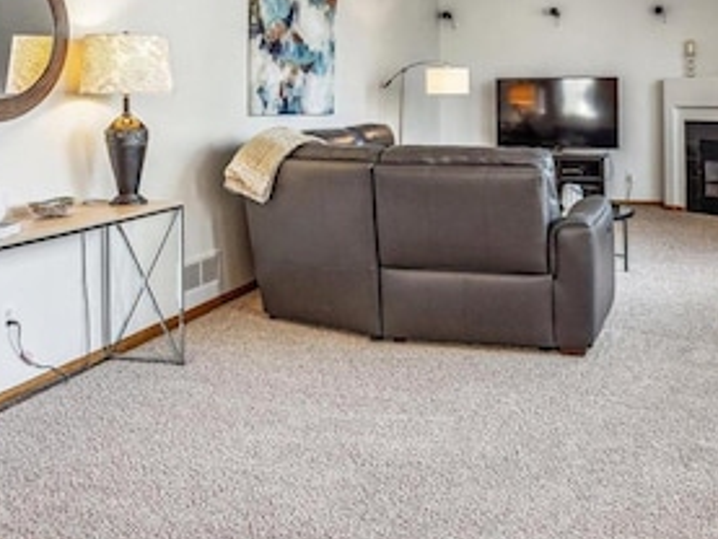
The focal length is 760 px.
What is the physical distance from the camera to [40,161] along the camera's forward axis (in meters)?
3.32

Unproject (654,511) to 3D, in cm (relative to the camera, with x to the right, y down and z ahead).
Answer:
(80, 65, 204)

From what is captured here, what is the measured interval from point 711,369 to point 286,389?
5.67 ft

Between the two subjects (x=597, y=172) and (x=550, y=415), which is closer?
(x=550, y=415)

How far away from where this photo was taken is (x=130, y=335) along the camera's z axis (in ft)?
12.9

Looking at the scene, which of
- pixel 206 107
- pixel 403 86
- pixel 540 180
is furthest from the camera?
pixel 403 86

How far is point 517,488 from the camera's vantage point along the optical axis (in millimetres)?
2247

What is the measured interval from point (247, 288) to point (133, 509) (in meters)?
2.49

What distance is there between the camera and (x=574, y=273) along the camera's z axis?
3.22 metres

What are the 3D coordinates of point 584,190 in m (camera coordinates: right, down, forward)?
(2.33, -0.81, 7.48)

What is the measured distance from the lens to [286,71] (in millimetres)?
5129

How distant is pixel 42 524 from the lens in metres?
2.32

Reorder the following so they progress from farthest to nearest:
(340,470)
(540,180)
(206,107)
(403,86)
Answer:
1. (403,86)
2. (206,107)
3. (540,180)
4. (340,470)

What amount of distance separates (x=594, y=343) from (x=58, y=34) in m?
2.64

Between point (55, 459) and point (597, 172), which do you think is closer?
point (55, 459)

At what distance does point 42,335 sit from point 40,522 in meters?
1.25

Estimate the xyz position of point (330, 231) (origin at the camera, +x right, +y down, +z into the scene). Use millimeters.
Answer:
(-108, -193, 3709)

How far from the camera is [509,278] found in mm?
3361

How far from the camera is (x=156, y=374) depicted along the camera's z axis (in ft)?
11.5

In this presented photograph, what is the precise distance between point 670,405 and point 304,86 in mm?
3568

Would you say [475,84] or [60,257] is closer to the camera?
[60,257]

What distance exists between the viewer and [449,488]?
2.29 m

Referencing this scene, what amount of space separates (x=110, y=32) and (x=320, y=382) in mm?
1832
